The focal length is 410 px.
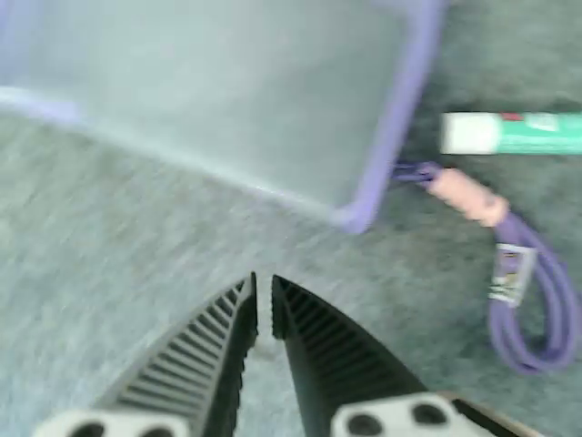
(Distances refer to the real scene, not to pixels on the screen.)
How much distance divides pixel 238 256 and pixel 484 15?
0.577 ft

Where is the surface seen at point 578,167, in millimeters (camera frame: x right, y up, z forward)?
(145, 26, 205)

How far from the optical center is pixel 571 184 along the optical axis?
0.207 metres

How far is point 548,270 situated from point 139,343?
0.234 metres

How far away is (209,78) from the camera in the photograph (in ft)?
0.727

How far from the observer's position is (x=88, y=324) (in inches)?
9.99

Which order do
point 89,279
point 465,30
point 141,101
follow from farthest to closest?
point 89,279 > point 141,101 > point 465,30

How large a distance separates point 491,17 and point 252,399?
24.2 centimetres

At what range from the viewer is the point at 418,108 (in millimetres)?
211

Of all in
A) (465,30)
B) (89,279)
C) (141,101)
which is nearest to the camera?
(465,30)

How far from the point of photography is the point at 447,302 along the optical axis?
223mm

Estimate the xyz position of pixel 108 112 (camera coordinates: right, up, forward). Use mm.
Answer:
(-101, 60, 231)

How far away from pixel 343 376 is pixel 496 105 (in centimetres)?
17.5

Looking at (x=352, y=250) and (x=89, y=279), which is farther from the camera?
(x=89, y=279)

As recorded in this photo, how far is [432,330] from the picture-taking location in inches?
8.93

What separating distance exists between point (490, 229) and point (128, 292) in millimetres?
207

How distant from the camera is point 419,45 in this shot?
206 millimetres

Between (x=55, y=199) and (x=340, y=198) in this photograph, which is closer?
(x=340, y=198)

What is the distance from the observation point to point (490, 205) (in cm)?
20.1

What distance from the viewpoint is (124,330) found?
0.824ft

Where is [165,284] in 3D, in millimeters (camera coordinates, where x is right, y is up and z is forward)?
(-73, -39, 243)

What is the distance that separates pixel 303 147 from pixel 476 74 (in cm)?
9.3
